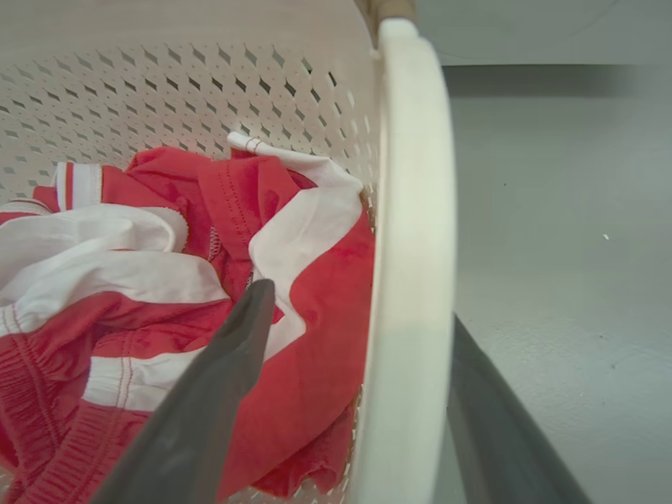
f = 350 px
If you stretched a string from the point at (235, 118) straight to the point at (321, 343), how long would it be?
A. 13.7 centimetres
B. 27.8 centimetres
A. 13.7 centimetres
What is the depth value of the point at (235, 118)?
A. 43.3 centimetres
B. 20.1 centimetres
B. 20.1 centimetres
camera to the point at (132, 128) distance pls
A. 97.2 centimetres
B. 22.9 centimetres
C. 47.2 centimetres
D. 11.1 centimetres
B. 22.9 centimetres
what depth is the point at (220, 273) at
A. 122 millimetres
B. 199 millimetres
B. 199 millimetres
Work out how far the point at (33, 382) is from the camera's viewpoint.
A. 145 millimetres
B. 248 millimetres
A. 145 millimetres
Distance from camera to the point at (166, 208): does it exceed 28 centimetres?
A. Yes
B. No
B. No
